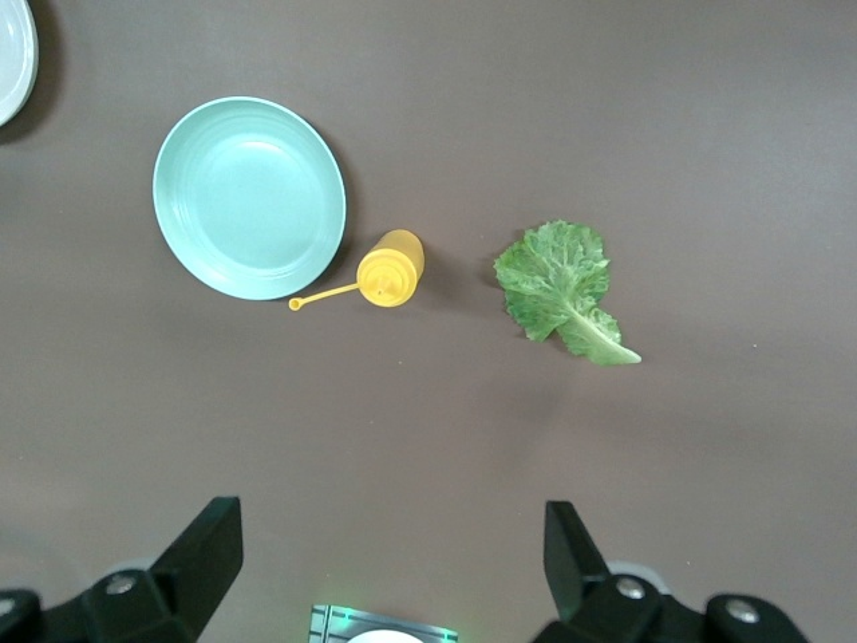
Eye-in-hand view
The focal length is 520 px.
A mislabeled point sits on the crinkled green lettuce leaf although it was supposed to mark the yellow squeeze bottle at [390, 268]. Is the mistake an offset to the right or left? Right.
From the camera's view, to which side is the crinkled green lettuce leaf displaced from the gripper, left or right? Right.
